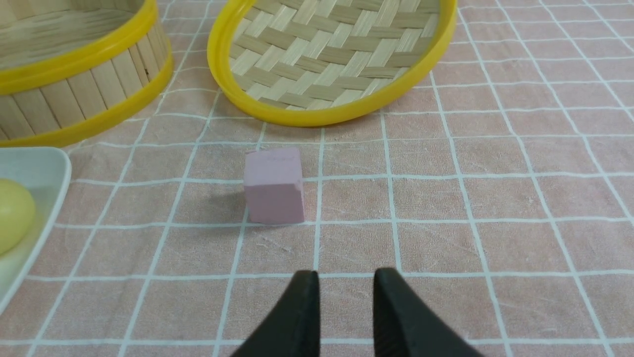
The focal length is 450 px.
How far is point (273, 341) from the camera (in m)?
0.081
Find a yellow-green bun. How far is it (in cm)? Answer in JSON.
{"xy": [12, 212], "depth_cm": 26.1}
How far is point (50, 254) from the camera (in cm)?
27.8
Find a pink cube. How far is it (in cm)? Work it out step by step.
Position in the image: (274, 186)
Opposite edges: (271, 149), (275, 224)
Size in the image = sqrt((275 - 271)**2 + (224 - 149)**2) = 75 px
True size ~ 4.7 cm
Depth = focal length * true size / size in the image = 450 * 4.7 / 75 = 28.2 cm
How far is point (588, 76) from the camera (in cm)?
39.4
